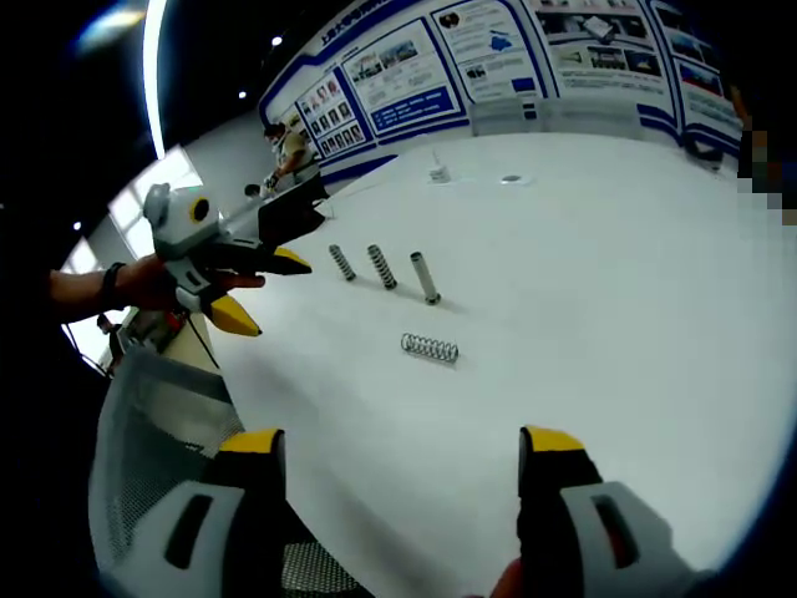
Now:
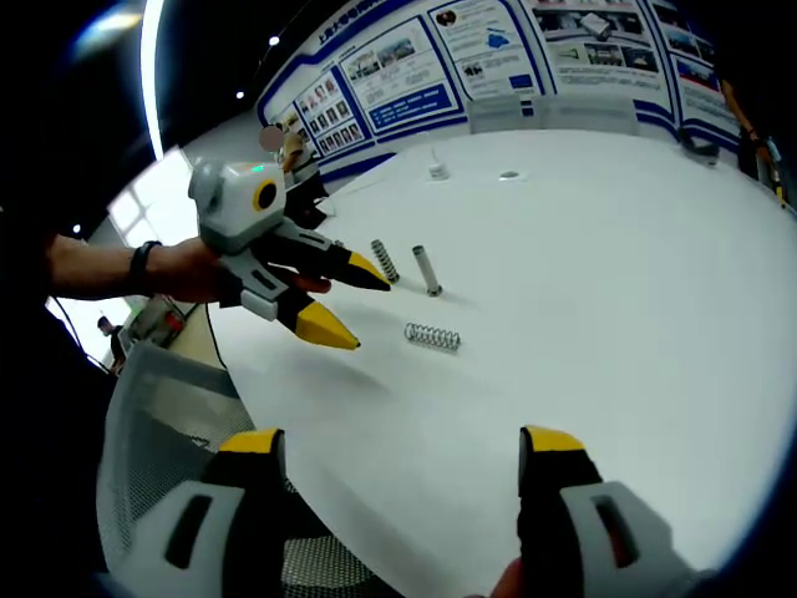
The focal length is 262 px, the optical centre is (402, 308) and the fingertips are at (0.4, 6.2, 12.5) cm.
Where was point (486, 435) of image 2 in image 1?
[484, 441]
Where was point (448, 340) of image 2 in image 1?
[446, 352]
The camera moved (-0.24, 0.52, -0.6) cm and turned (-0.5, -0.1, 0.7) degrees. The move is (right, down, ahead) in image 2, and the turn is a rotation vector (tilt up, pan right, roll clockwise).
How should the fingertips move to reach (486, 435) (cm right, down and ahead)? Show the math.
In image 1: (484, 441)
Lens distortion: too large to triangulate
Estimated depth ≈ 15.7 cm
Right of the camera ≈ 5.7 cm
Down from the camera ≈ 8.6 cm
Offset = (right, down, depth) − fingertips = (5.7, 8.6, 15.7) − (0.4, 6.2, 12.5) = (5.3, 2.4, 3.2) cm
Between the fingers? no
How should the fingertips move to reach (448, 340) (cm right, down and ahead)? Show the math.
In image 1: (446, 352)
Lens distortion: small
Without the rotation = (446, 352) rotated by (0.5, 0.1, -0.7) degrees = (447, 349)
Disparity in y = 349 − 340 = 9 px, too small to triangulate
Estimated depth ≈ 21.7 cm
Right of the camera = (x − centre x) × depth / focal length = (448 − 402) × 21.7 / 262 = 3.8 cm
Down from the camera = (y − centre y) × depth / focal length = (340 − 308) × 21.7 / 262 = 2.7 cm
Offset = (right, down, depth) − fingertips = (3.8, 2.7, 21.7) − (0.4, 6.2, 12.5) = (3.4, -3.5, 9.2) cm
Between the fingers? no
